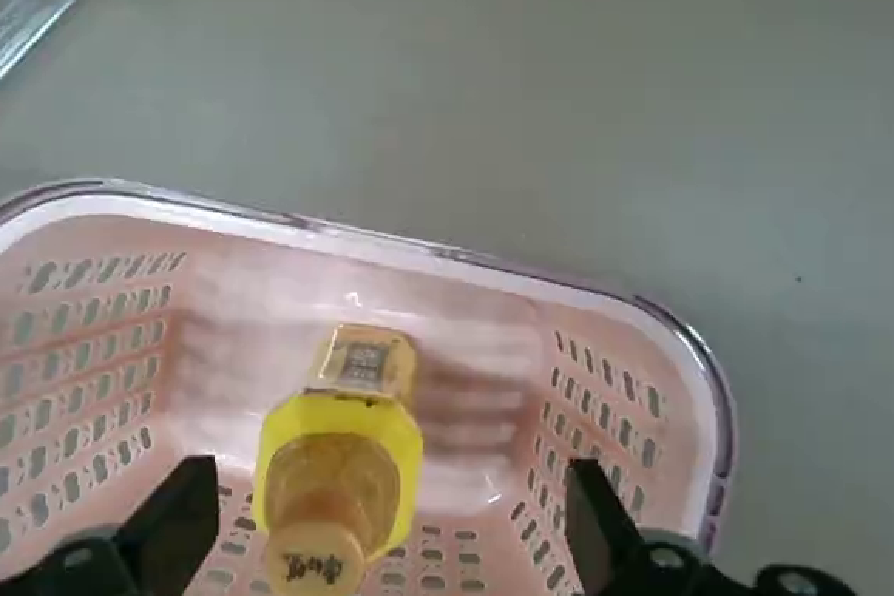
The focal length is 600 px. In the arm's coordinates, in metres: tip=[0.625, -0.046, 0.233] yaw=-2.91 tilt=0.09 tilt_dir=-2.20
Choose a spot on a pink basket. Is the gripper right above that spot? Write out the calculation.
Pink basket: pixel (127, 325)
Where the gripper would land: (396, 331)
Gap right in the image ≈ -0.144 m
Gap up in the image ≈ 0.012 m
Image right, in the arm's axes = (cos(yaw), sin(yaw)) = (cos(-2.91), sin(-2.91)) = (-0.973, -0.230)
Image up, in the arm's axes = (-sin(yaw), cos(yaw)) = (0.230, -0.973)
Move = gap right · image right + gap up · image up = -0.144 · (-0.973, -0.230) + 0.012 · (0.230, -0.973) = (0.143, 0.021) m
Goal = tip + move = (0.625, -0.046) + (0.143, 0.021) = (0.768, -0.025) m
Length of the move = √(0.143² + 0.021²) = 0.145 m
Lined up (within 0.02 m)? 0.145 ≥ 0.02, so no
